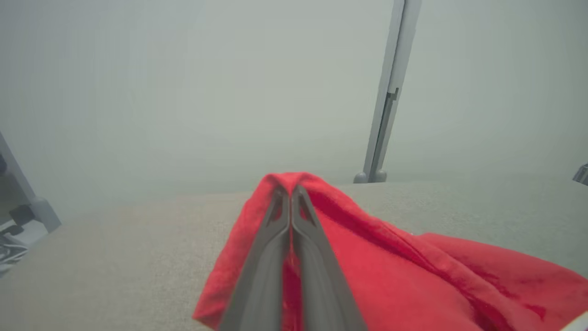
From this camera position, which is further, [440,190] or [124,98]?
[124,98]

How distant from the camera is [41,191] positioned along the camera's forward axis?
595 millimetres

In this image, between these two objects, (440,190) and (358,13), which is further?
(358,13)

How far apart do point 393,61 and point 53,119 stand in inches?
34.09

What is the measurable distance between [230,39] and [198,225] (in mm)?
423

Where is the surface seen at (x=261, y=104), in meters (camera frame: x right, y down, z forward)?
(-0.083, -0.189, 0.586)

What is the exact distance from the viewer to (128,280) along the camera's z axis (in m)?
0.24

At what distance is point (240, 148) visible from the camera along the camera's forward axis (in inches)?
24.96

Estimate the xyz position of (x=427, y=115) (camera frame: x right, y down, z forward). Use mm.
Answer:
(414, -188, 686)

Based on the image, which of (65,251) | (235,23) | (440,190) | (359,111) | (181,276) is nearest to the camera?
(181,276)

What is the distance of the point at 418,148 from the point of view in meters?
0.74

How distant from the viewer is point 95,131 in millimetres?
546

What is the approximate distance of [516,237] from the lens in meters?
0.29

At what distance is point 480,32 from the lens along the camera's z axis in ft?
1.91

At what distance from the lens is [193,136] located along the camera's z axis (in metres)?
0.60

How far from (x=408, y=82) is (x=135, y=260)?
2.394 feet

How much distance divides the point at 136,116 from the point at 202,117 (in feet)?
0.52

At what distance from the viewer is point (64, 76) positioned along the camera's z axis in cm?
47.7

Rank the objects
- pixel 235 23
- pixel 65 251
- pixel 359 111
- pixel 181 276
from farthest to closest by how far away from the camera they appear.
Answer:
pixel 359 111 > pixel 235 23 > pixel 65 251 > pixel 181 276

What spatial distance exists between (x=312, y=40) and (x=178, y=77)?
328 millimetres

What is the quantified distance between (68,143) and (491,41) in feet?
3.81

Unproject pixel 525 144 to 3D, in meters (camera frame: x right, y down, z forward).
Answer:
(0.847, -0.118, 0.785)
